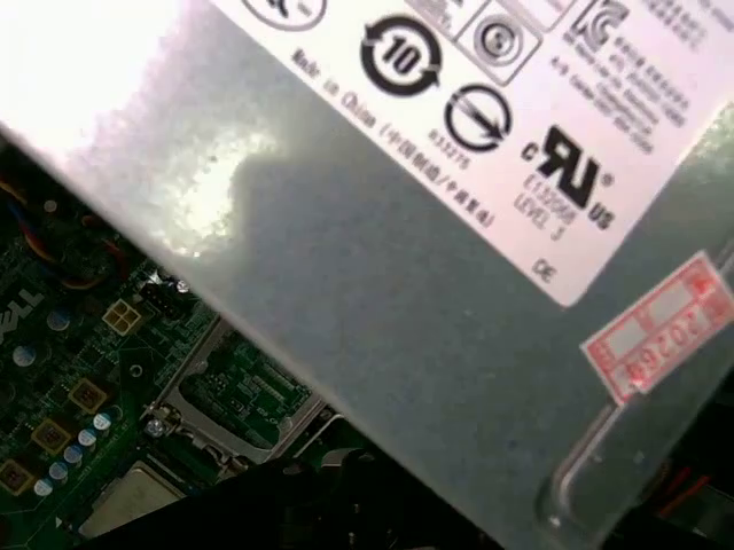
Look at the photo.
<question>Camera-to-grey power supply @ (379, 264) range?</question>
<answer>1.5 in.</answer>
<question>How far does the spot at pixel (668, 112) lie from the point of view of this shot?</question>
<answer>1.6 in.</answer>
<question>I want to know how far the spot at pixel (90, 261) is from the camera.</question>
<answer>6.6 in.</answer>
